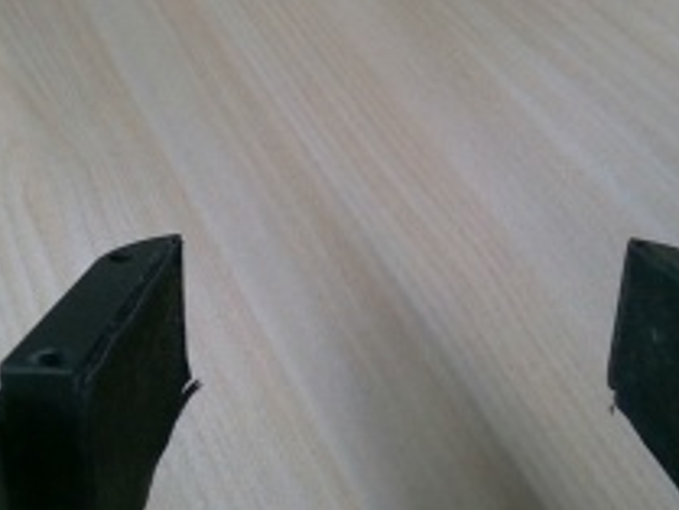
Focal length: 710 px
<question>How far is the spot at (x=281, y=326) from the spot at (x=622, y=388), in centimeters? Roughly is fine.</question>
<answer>Roughly 8 cm.</answer>
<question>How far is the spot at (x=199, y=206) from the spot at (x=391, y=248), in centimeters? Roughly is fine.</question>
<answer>Roughly 5 cm.</answer>
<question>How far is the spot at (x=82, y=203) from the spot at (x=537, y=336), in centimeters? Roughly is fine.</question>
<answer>Roughly 12 cm.</answer>
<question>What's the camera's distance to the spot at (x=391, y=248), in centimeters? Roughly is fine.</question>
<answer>Roughly 17 cm.</answer>
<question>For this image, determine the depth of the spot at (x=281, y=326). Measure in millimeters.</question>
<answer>Roughly 165 mm.</answer>
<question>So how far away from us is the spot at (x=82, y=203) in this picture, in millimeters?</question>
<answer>Roughly 190 mm.</answer>
